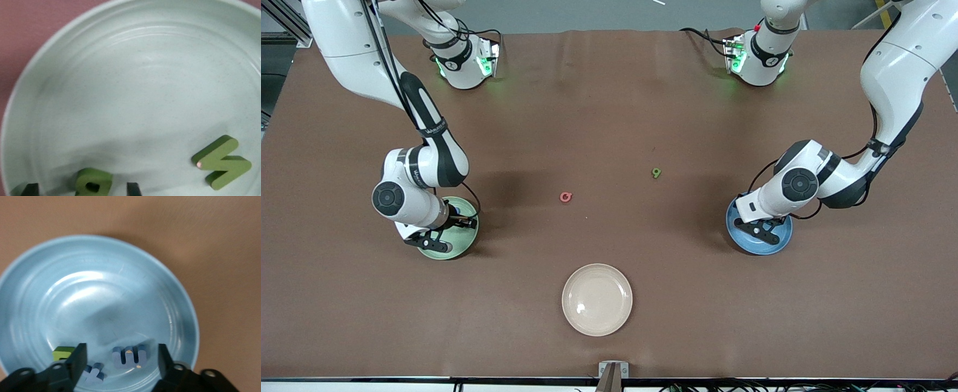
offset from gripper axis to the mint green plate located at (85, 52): 0.00 m to the right / 0.10 m up
